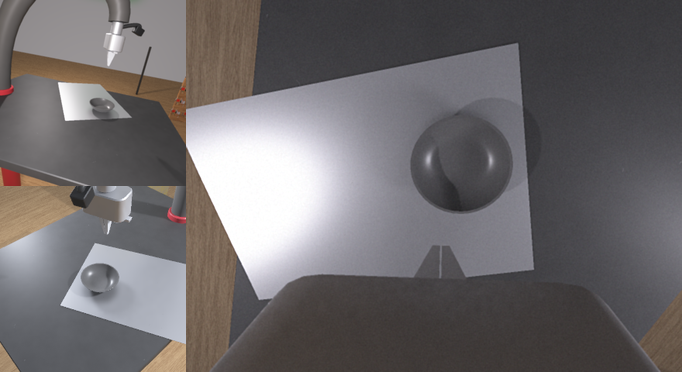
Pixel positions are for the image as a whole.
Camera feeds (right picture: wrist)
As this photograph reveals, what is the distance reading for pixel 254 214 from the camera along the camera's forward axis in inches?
14.08

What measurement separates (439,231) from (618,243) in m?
0.225

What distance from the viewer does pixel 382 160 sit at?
323mm

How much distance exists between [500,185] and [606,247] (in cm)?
16.9

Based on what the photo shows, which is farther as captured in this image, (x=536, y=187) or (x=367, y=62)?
(x=536, y=187)

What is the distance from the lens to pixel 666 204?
1.060 ft

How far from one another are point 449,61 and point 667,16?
21.0cm

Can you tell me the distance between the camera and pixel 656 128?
0.969 feet

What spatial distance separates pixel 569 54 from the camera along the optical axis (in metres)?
0.277

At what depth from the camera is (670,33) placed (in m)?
0.266

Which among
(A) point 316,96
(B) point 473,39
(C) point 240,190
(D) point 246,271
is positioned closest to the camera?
(B) point 473,39

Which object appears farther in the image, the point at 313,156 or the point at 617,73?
the point at 313,156

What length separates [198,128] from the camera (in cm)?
32.3

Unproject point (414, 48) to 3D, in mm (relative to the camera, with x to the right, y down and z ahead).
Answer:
(-20, -142, 282)

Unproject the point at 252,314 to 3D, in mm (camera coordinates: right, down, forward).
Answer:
(-276, 195, 417)

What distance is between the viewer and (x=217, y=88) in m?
0.989

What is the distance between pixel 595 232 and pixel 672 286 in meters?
0.137
